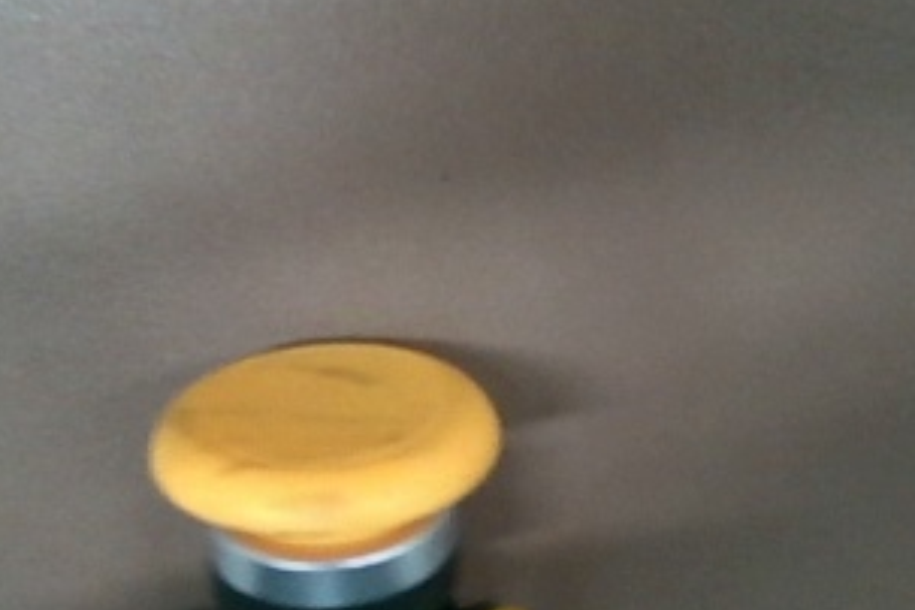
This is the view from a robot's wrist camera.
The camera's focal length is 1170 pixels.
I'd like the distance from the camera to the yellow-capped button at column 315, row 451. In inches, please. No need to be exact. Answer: From where the picture was taken, the yellow-capped button at column 315, row 451 is about 5 inches away.
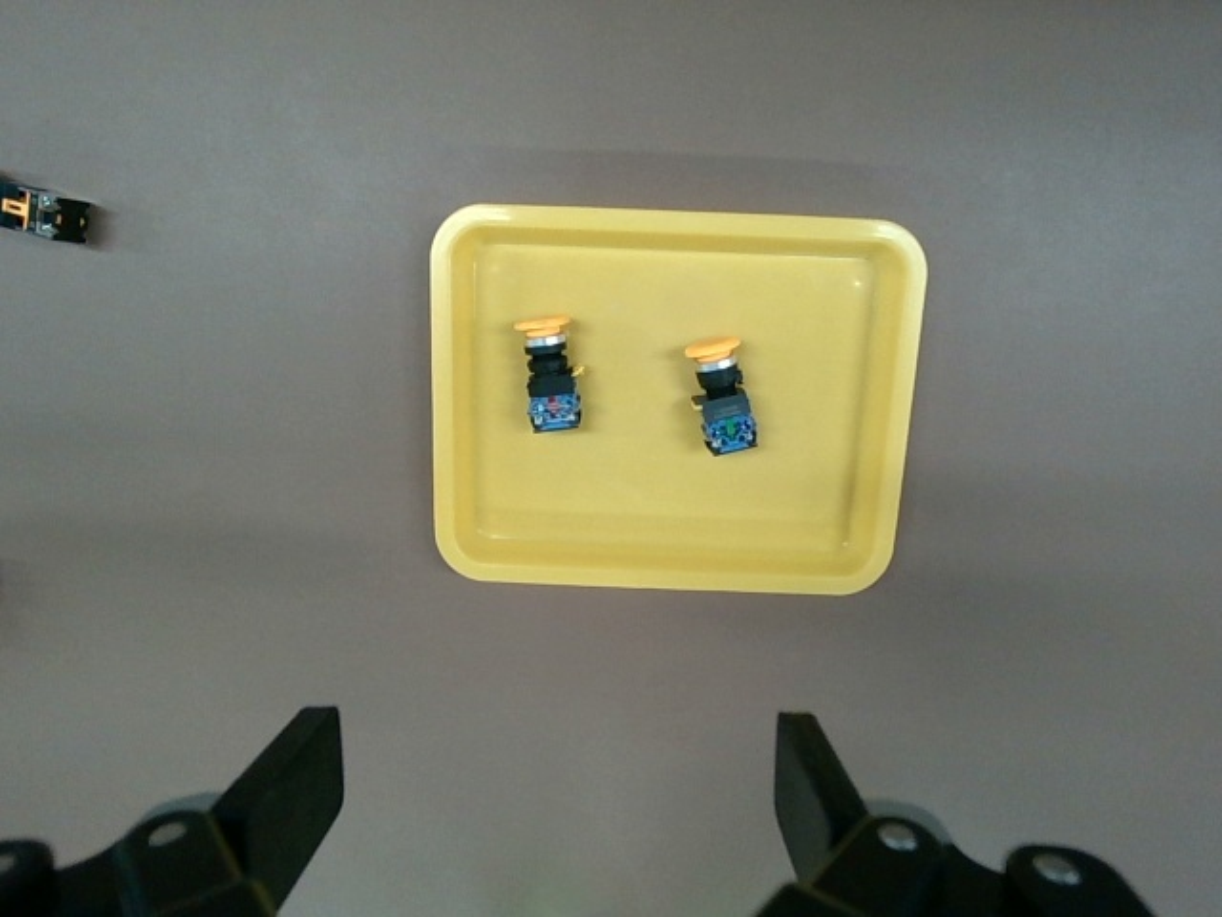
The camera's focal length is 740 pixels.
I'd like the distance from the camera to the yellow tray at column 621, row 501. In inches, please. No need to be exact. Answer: From where the picture was taken, the yellow tray at column 621, row 501 is about 22 inches away.
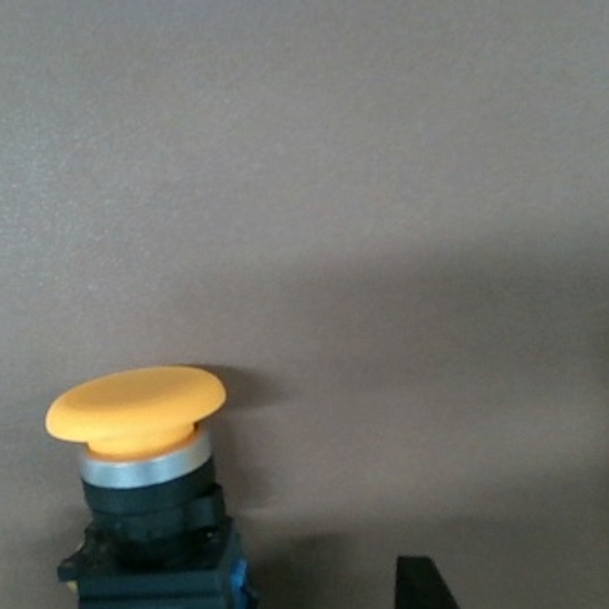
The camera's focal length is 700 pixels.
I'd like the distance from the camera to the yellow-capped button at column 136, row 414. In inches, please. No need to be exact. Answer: From where the picture was taken, the yellow-capped button at column 136, row 414 is about 6 inches away.
